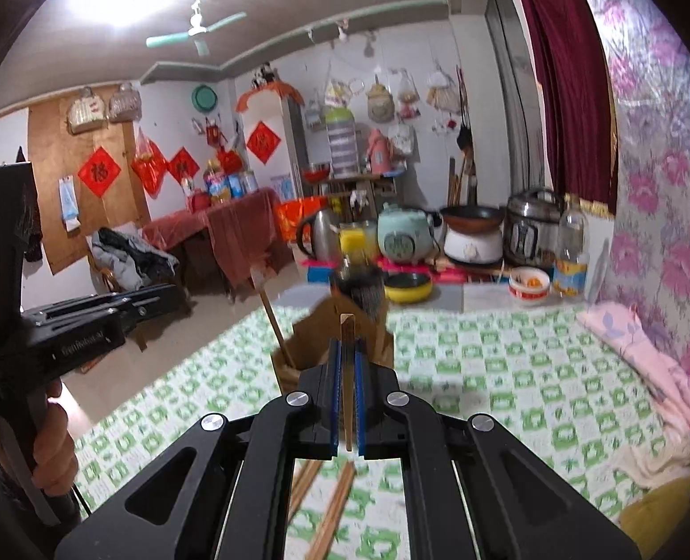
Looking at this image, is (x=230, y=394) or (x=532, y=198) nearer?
(x=230, y=394)

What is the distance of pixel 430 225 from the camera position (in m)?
0.973

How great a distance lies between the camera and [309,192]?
261.2 centimetres

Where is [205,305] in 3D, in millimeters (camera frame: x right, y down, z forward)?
(-1164, 218, 2055)

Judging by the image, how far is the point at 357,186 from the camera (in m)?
2.230

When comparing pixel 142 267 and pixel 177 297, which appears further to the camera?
pixel 142 267

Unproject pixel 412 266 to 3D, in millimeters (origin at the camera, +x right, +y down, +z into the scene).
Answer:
(256, -49, 1011)

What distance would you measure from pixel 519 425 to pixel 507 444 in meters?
0.360

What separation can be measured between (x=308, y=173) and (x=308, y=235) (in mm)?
1030

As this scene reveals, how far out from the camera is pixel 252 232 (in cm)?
201.3

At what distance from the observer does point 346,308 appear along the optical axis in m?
0.335

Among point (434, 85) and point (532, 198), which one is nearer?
point (532, 198)

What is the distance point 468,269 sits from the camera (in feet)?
2.910

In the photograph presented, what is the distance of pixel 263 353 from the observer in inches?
22.59

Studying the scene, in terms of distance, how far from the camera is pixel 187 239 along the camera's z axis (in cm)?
205.4

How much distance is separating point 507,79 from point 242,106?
247.5cm

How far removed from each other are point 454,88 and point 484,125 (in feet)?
1.429

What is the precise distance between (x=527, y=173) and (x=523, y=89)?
2.417ft

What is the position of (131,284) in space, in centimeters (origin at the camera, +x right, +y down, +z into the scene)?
(-137.5, 3.5, 135.8)

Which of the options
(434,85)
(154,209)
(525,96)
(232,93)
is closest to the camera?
(525,96)

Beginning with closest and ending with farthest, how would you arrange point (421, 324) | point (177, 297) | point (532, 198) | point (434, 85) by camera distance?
point (177, 297)
point (421, 324)
point (532, 198)
point (434, 85)

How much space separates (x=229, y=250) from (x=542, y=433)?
1.921 metres

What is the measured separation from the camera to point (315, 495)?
254 millimetres
